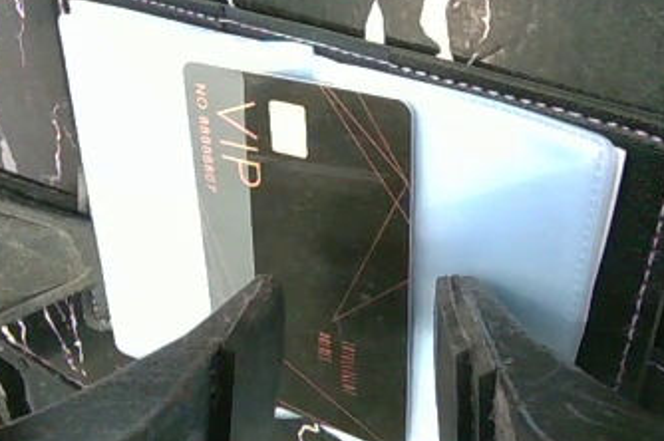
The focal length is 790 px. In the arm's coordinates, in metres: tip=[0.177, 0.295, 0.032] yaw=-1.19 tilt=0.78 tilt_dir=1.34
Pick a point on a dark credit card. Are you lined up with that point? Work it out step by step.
Dark credit card: pixel (321, 255)
Going straight down, the gripper lands at: (389, 269)
Error right in the image ≈ -0.017 m
Error up in the image ≈ -0.002 m
Image right, in the arm's axes = (cos(yaw), sin(yaw)) = (cos(-1.19), sin(-1.19)) = (0.372, -0.928)
Image up, in the arm's axes = (-sin(yaw), cos(yaw)) = (0.928, 0.372)
Move = error right × image right + error up × image up = -0.017 × (0.372, -0.928) + (-0.002) × (0.928, 0.372) = (-0.008, 0.015) m
New position = tip + move = (0.177, 0.295) + (-0.008, 0.015) = (0.169, 0.310) m
Length of the move = √((-0.008)² + 0.015²) = 0.017 m
Lined up (within 0.02 m)? 0.017 < 0.02, so yes
